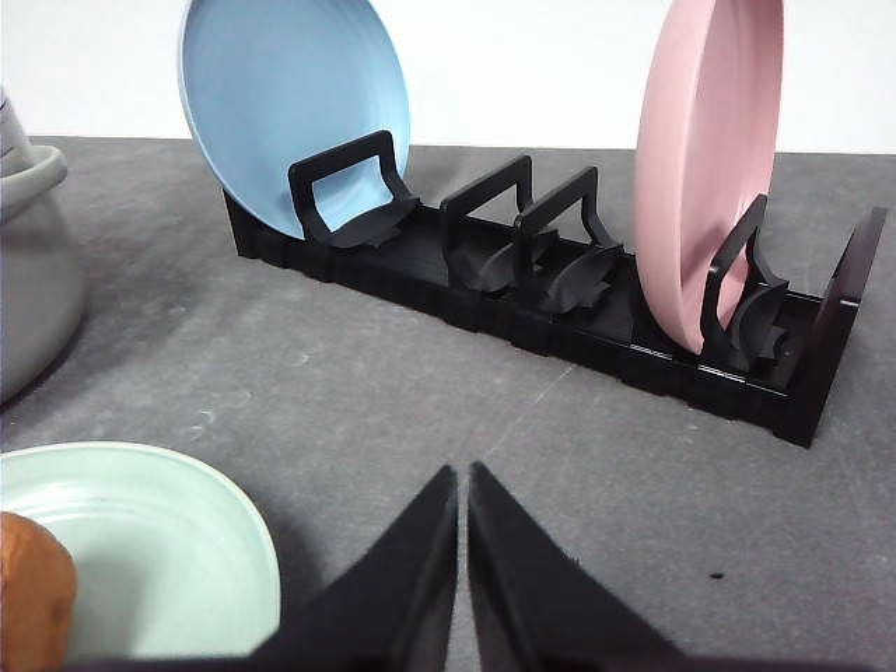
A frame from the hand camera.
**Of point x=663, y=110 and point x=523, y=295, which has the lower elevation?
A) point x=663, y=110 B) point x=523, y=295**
B) point x=523, y=295

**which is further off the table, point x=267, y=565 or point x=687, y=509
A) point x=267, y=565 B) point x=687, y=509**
A) point x=267, y=565

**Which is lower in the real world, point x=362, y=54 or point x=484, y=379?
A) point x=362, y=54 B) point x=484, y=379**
B) point x=484, y=379

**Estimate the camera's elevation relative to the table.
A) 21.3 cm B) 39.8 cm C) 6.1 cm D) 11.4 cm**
A) 21.3 cm

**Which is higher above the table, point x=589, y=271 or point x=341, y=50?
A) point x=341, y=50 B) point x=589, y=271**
A) point x=341, y=50

